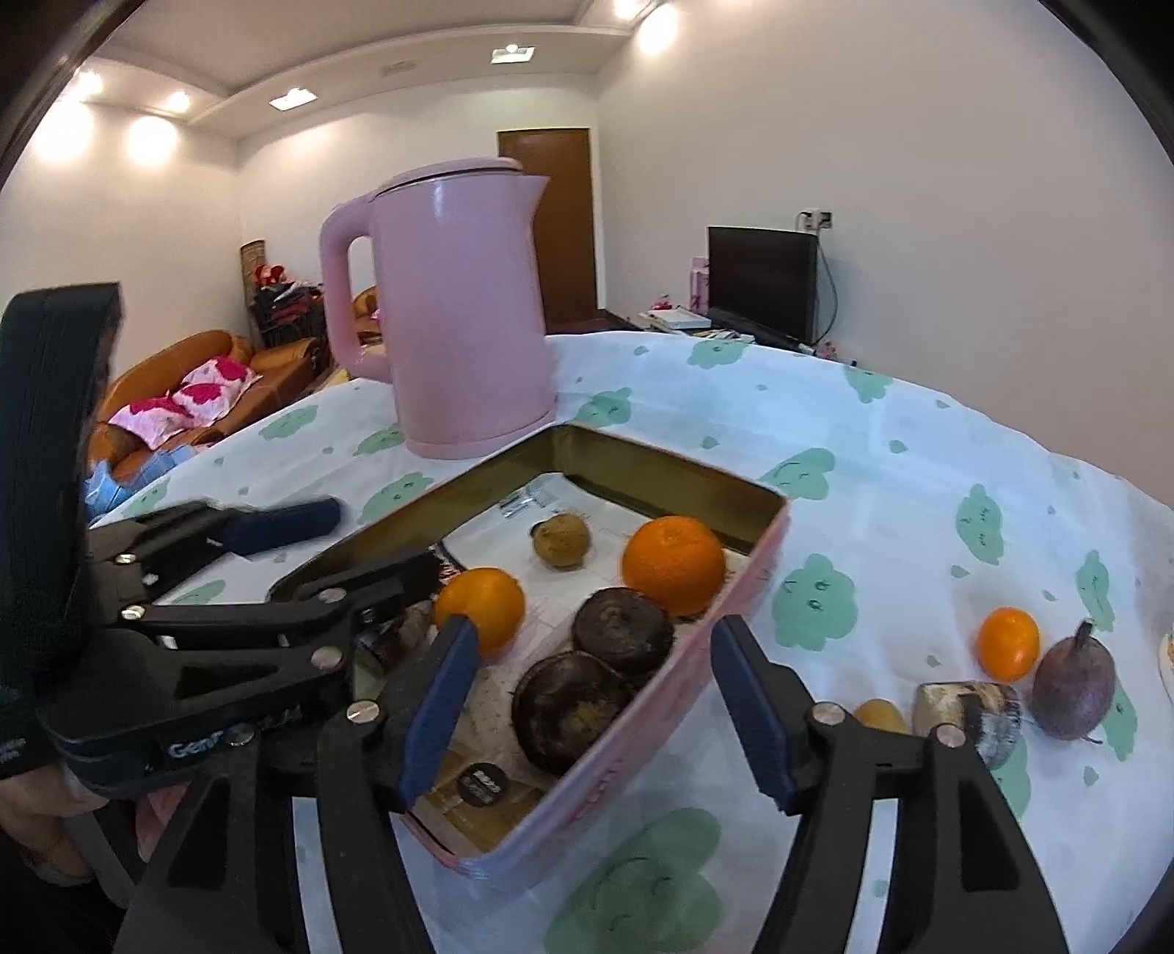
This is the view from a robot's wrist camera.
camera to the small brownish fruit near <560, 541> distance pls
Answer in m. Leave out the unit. 0.22
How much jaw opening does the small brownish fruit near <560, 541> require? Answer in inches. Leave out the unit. 1
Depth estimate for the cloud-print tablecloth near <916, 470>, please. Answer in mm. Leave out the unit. 265
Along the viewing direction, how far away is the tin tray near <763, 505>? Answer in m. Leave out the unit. 0.21
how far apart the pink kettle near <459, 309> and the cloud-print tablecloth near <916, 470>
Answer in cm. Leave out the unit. 35
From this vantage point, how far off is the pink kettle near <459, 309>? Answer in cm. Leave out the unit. 29
